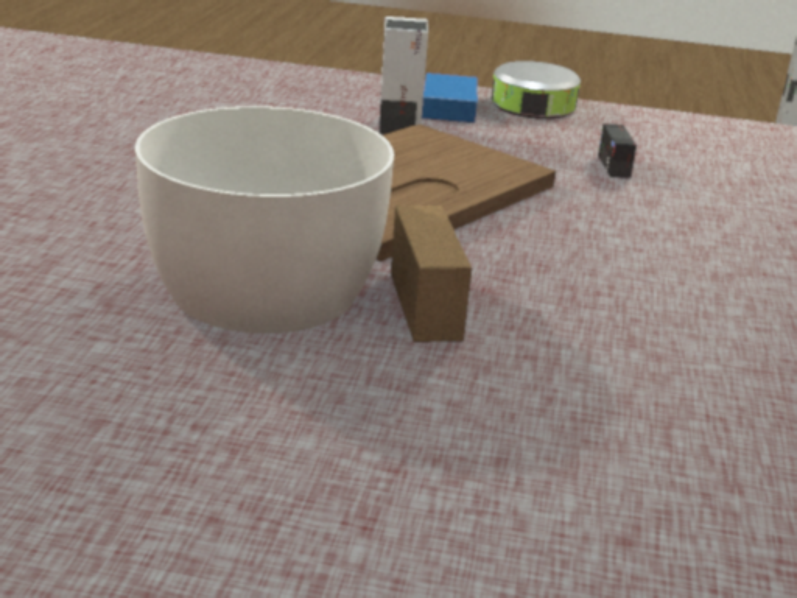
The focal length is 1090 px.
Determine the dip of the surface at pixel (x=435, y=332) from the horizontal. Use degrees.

89 deg

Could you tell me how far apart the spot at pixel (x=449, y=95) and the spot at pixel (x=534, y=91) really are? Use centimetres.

8.3cm

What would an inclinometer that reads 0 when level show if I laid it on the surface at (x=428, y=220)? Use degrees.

0 deg

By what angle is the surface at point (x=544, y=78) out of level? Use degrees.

2 deg

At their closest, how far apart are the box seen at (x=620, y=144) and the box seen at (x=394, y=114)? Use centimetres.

16.0cm

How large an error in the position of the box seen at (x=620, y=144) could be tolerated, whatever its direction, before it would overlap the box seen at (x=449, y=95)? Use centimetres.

12.6cm

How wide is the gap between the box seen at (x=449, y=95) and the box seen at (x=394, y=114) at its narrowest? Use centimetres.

1.1cm

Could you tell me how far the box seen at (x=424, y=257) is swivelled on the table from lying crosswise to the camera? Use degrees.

81 deg

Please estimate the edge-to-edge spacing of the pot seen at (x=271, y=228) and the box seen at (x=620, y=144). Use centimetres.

28.5cm

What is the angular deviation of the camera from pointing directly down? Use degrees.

62 deg

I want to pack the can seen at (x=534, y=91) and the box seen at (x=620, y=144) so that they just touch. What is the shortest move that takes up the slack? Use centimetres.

9.8cm

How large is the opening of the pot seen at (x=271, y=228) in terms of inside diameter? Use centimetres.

15.0cm

